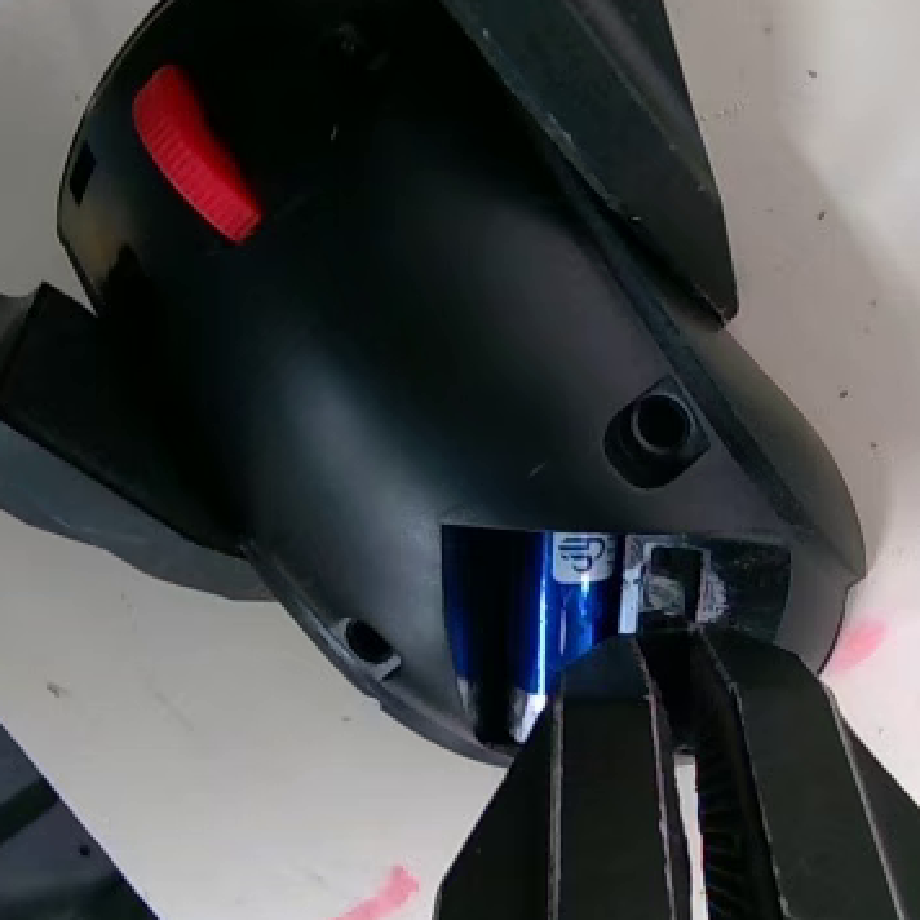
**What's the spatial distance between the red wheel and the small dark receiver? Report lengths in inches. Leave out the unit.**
2.7

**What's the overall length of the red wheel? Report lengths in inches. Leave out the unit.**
0.8

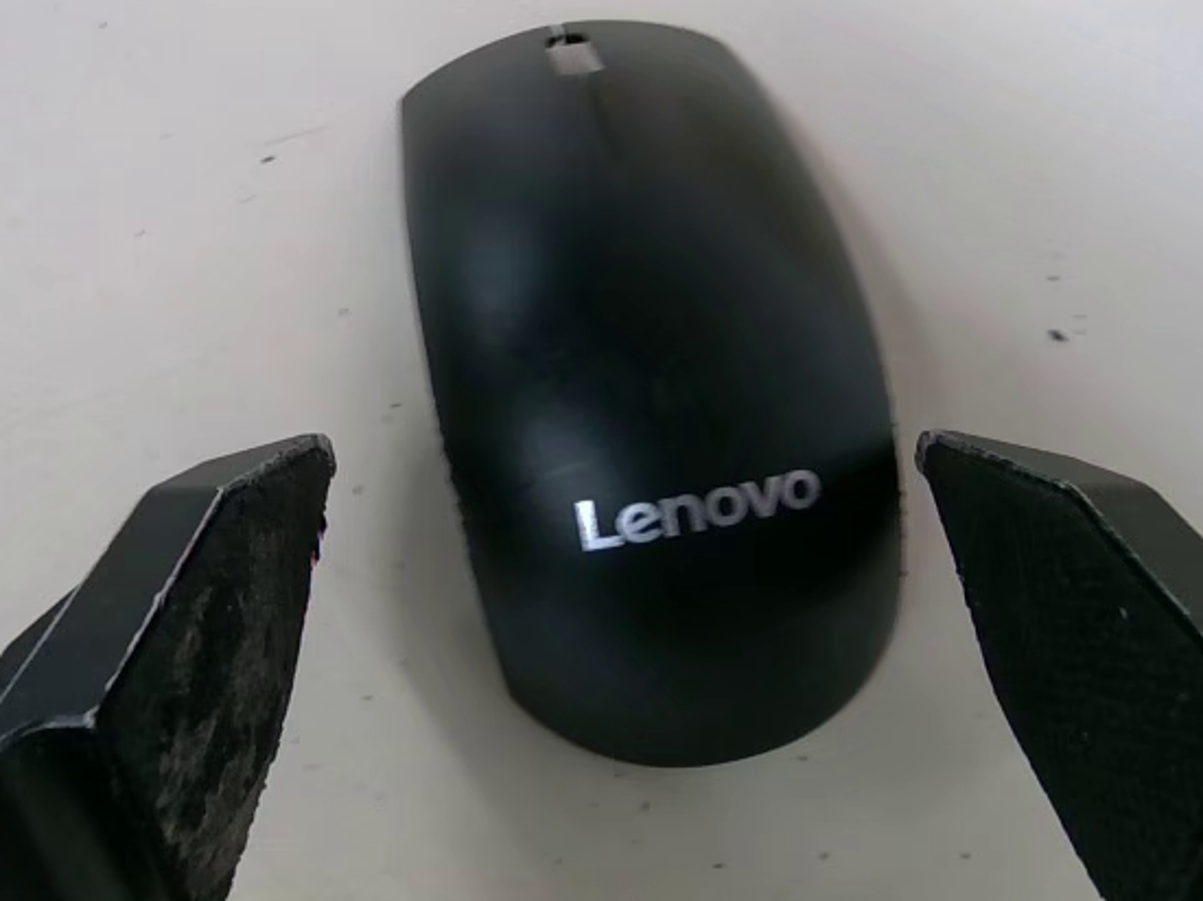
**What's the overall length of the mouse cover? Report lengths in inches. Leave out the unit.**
4.1

